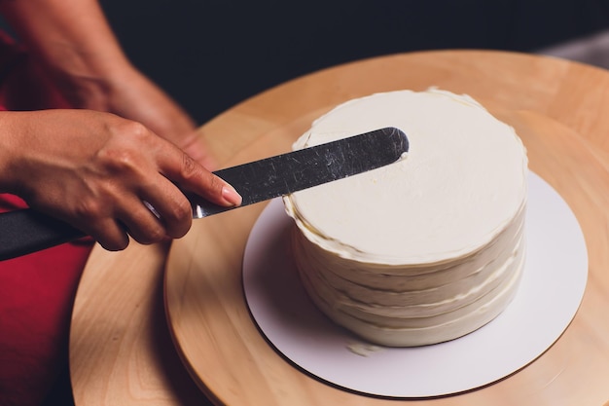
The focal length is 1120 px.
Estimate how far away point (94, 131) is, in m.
0.726
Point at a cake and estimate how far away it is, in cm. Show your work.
Pixel: (414, 221)
Edge pixels: (366, 340), (469, 96)
Size in the image = sqrt((469 - 366)^2 + (340 - 96)^2) = 265 px
Physical size ≈ 17.7 cm
Distance = focal length * physical size / size in the image = 1120 * 17.7 / 265 = 74.8 cm
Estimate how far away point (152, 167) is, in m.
0.723
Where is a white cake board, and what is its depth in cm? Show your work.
Pixel: (439, 360)
Edge pixels: (258, 325), (582, 296)
Size in the image = sqrt((582 - 258)^2 + (325 - 296)^2) = 325 px
Physical size ≈ 22.5 cm
Distance = focal length * physical size / size in the image = 1120 * 22.5 / 325 = 77.5 cm
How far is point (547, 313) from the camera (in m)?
0.769
